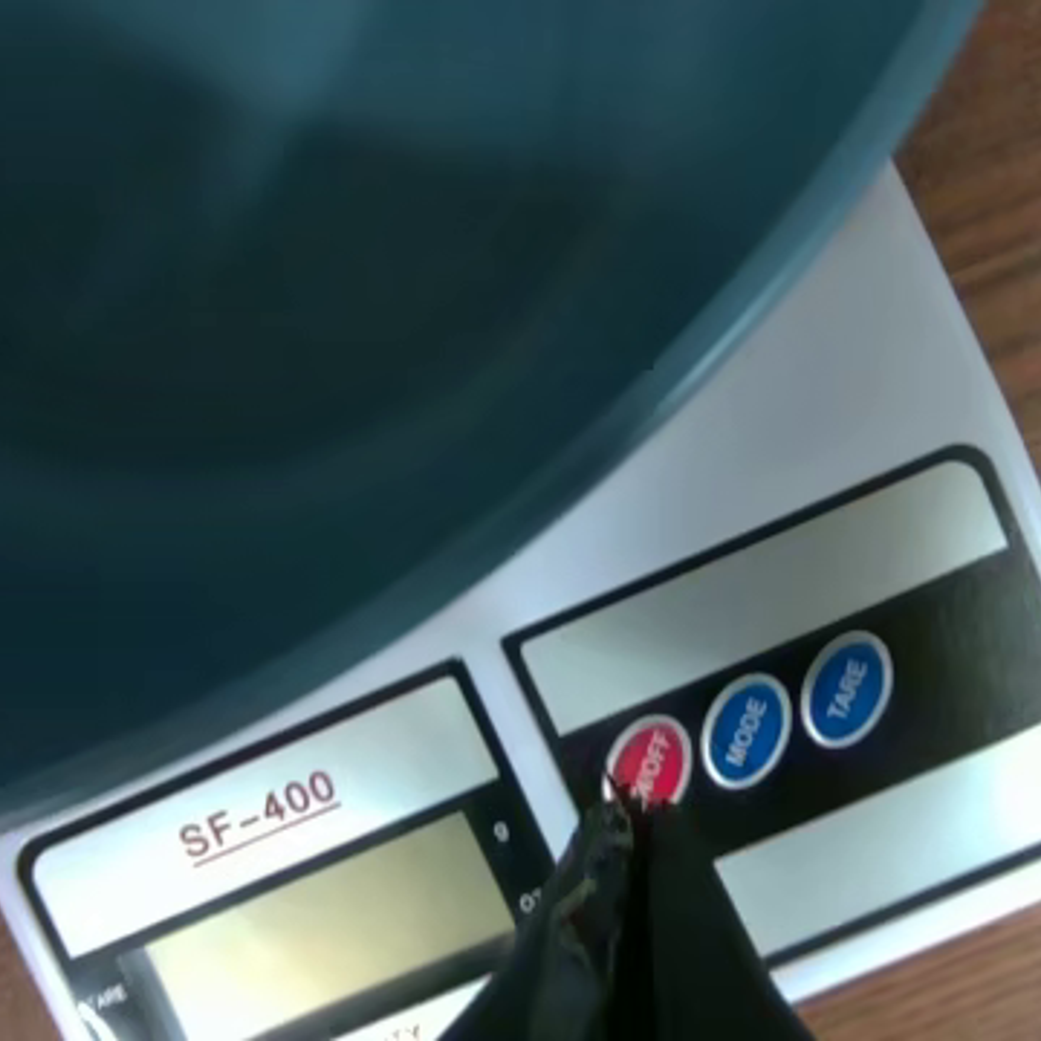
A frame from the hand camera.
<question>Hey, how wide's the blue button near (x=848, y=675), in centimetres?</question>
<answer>1.1 cm</answer>
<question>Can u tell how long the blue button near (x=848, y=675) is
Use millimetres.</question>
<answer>16 mm</answer>
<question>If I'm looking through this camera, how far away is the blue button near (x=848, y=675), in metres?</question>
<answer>0.124 m</answer>
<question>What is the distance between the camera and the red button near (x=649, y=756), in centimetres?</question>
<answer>12.5 cm</answer>
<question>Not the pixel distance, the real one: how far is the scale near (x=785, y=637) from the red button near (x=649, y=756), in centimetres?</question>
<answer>2.4 cm</answer>
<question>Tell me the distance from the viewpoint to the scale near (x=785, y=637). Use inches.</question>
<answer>4.9 in</answer>
